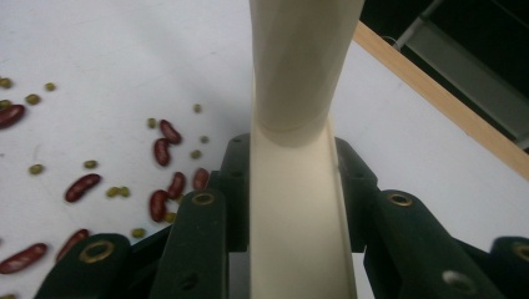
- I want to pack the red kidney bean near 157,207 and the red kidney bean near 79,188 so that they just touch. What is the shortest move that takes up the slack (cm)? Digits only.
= 2.4
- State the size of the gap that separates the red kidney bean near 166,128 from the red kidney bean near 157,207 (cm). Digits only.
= 2.9
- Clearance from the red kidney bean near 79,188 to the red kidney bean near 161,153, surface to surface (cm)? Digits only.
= 2.7
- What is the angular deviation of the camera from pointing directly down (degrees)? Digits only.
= 38
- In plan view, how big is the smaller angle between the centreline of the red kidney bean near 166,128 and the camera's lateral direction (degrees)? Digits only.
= 42
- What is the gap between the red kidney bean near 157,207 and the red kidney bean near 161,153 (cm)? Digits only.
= 1.5
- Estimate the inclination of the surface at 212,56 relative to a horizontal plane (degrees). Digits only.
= 0
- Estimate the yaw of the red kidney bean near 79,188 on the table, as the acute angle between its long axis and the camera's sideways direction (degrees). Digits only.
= 61
